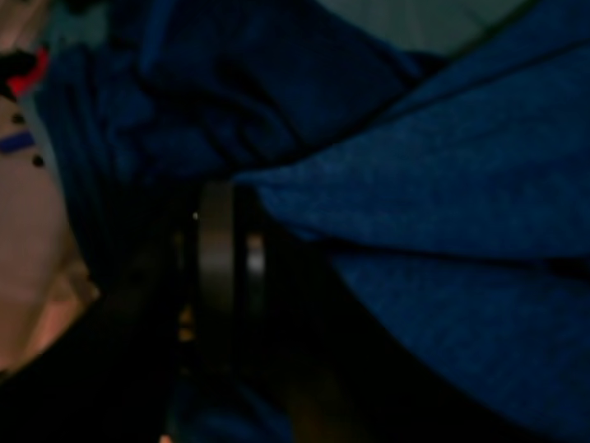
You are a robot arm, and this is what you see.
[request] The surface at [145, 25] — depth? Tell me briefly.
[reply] Close to 29.3 cm.
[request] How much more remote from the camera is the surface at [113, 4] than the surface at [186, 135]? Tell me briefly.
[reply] I'd say 7.2 cm.
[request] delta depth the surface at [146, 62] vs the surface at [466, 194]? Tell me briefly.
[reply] Something like 10.2 cm.
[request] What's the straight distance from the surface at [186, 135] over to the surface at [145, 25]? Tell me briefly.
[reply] It's about 9.9 cm.
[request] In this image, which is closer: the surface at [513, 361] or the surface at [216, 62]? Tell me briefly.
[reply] The surface at [513, 361] is closer.
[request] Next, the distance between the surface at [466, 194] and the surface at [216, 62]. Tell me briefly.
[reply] It's about 15.3 cm.
